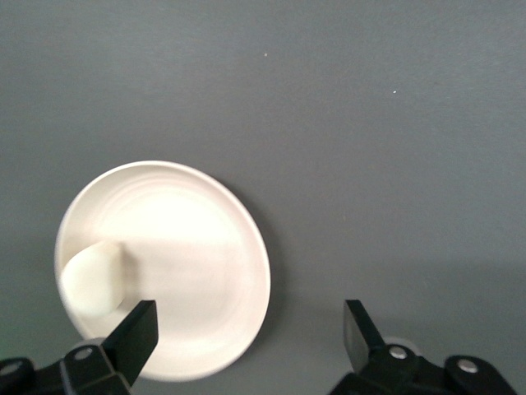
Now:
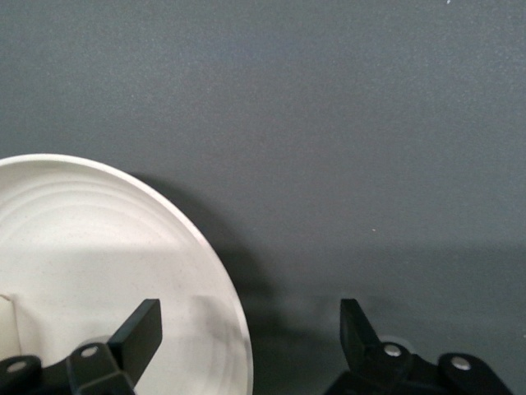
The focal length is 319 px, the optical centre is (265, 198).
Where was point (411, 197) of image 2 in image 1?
[364, 200]
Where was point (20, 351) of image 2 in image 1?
[124, 276]
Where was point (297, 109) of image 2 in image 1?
[302, 144]
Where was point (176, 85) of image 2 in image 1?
[231, 123]
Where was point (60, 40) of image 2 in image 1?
[162, 90]
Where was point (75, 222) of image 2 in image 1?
[164, 201]
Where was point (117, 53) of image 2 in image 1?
[196, 101]
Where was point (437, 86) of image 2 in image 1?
[383, 138]
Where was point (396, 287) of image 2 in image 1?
[352, 252]
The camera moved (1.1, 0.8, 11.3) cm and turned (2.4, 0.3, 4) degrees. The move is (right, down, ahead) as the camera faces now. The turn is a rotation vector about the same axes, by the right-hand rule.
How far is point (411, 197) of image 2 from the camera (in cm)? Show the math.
Match in image 1: (364, 200)
Lens distortion: small
Without the rotation = (364, 200) rotated by (-2.4, -0.3, -4) degrees = (363, 206)
Disparity in x = 363 - 411 = -48 px
Pixels from centre = 363 - 265 = 98 px
Depth = (focal length * move right - pixels from centre * move ahead) / disparity = (319 * 1.1 - 98 * 11.3) / (-48) = (350.9 - 1107.4) / (-48) = -756.5 / (-48) = 15.8 cm
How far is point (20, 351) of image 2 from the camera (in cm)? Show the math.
Match in image 1: (124, 276)
Lens distortion: small
Without the rotation = (124, 276) rotated by (-2.4, -0.3, -4) degrees = (127, 300)
Disparity in x = 127 - 20 = 107 px
Pixels from centre = 127 - 265 = -138 px
Depth = (focal length * move right - pixels from centre * move ahead) / disparity = (319 * 1.1 - (-138) * 11.3) / 107 = (350.9 - (-1559.4)) / 107 = 1910.3 / 107 = 17.9 cm
